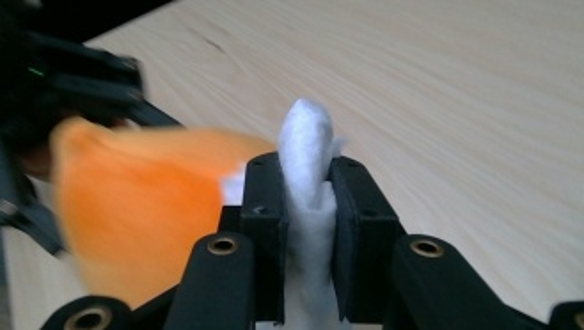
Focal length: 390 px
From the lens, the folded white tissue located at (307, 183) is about 9 centimetres away.
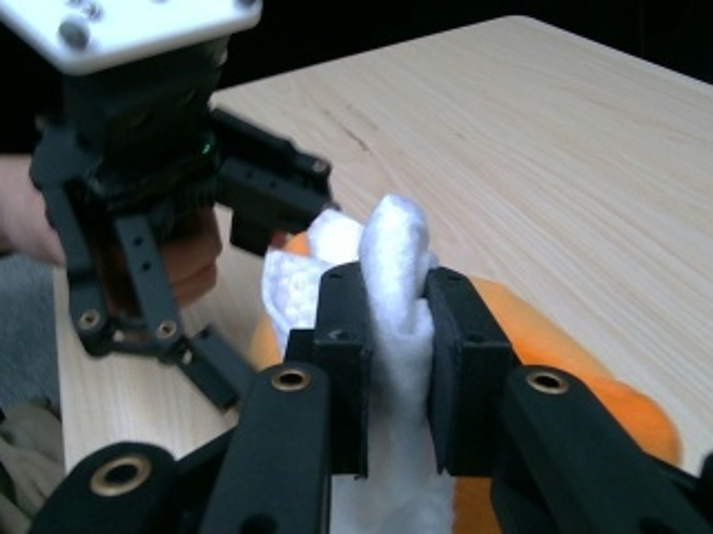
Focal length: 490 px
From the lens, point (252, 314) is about 29 centimetres away.
